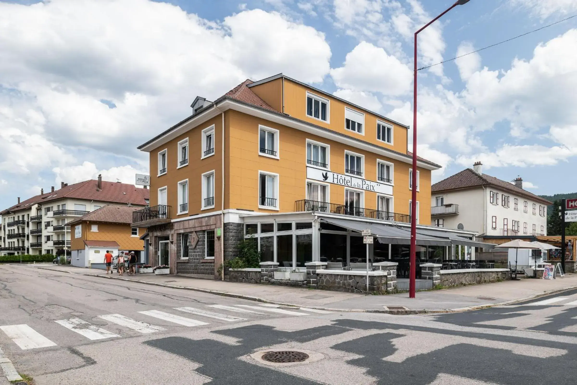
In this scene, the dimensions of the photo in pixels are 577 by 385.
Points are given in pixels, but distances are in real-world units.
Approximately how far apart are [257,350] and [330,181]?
22.6m

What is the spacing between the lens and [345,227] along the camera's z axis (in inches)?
835

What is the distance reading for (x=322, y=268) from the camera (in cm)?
1958

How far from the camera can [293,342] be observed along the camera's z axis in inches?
327

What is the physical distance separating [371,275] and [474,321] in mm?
6134

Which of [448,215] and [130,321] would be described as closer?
[130,321]

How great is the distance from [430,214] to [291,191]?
15.8 metres

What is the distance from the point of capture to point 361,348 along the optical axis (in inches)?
304

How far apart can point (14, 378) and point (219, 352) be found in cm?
278

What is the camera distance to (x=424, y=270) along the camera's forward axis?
20.8 m

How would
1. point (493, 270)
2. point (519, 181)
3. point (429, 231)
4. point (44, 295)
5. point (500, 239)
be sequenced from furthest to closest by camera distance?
1. point (519, 181)
2. point (500, 239)
3. point (429, 231)
4. point (493, 270)
5. point (44, 295)

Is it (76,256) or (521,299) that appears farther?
(76,256)

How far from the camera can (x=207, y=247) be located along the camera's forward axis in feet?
85.5

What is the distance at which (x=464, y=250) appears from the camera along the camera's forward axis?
37.7m

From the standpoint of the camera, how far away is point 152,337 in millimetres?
8797

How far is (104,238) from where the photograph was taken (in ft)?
167

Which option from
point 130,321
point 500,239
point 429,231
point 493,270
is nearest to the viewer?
point 130,321

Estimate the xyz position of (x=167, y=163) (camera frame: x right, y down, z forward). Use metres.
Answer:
(-7.80, -1.90, 30.89)

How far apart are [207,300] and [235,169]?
1017 centimetres

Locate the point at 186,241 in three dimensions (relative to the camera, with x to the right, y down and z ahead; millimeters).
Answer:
(-6008, 2922, 28297)

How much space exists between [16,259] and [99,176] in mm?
16873

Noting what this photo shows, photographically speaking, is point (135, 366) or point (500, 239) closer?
point (135, 366)

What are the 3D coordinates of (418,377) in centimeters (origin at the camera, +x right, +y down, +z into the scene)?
(163, 233, 602)
